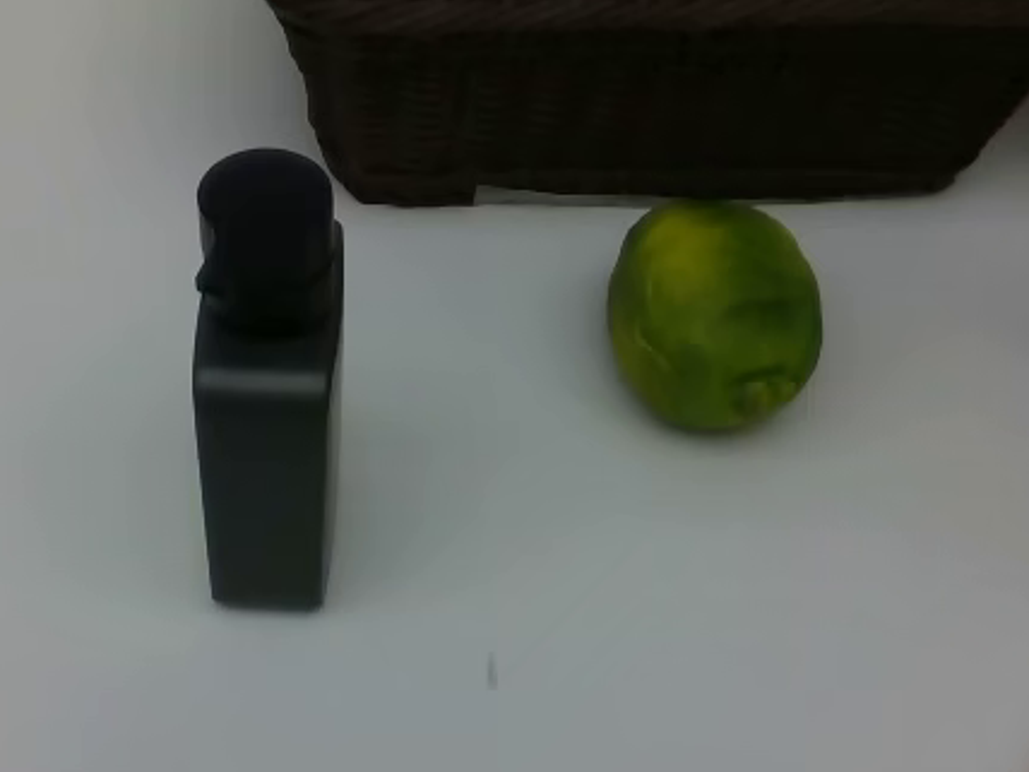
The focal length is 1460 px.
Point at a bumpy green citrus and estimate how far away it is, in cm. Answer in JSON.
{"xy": [717, 318], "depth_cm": 44.5}
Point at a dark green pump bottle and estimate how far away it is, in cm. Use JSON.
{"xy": [270, 412], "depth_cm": 35.1}
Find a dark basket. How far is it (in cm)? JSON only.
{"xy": [659, 66], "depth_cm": 47.8}
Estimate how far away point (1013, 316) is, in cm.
52.2
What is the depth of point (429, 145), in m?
0.509
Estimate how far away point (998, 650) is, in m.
0.436
